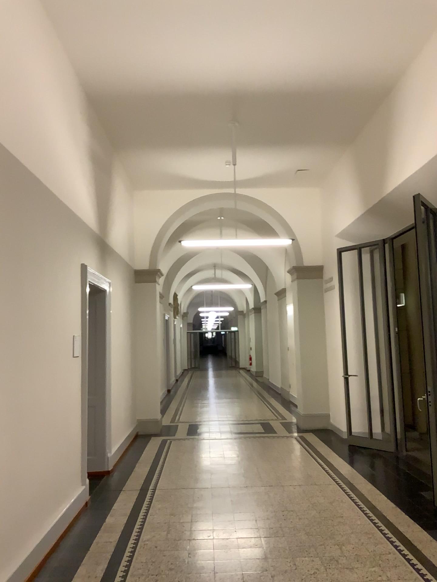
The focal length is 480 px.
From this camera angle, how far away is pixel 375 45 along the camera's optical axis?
15.9 feet

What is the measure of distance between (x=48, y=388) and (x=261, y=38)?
380cm

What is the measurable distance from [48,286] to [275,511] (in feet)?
9.56

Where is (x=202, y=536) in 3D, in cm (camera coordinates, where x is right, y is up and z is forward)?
(-12, -210, 402)

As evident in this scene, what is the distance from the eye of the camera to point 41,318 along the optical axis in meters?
3.82

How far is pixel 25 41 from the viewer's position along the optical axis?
12.0 ft

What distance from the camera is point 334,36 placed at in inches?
184

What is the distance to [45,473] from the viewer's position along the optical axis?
12.6 ft

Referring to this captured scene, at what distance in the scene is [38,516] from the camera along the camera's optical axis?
3.66m

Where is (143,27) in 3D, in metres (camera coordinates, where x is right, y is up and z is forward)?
(-0.68, 2.36, 4.43)

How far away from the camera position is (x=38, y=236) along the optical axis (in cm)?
384

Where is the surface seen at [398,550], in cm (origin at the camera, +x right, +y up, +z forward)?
(138, -203, 370)

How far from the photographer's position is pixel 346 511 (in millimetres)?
4488

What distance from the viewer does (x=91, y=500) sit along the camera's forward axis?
4.88 metres
